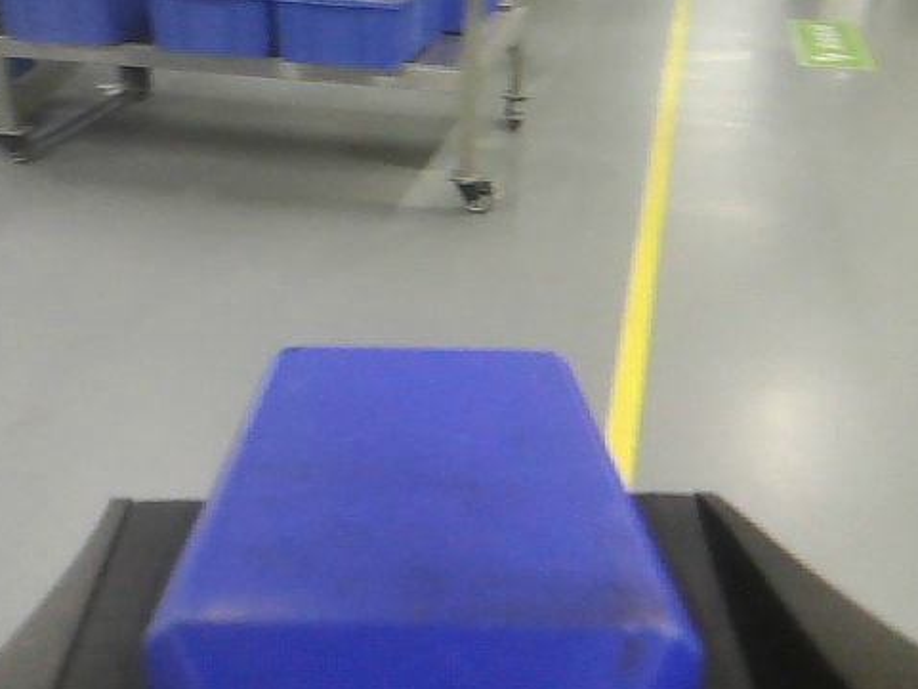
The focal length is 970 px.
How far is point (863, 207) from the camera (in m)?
2.597
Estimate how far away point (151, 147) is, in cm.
313.1
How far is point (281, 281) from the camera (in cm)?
230.1
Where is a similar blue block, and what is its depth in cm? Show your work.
Pixel: (420, 600)
Edges: (174, 570), (665, 570)
Size in the image = 665 - 174 = 491 px
Real size: about 4.1 cm
Depth = focal length * real size / size in the image = 970 * 4.1 / 491 = 8.1 cm
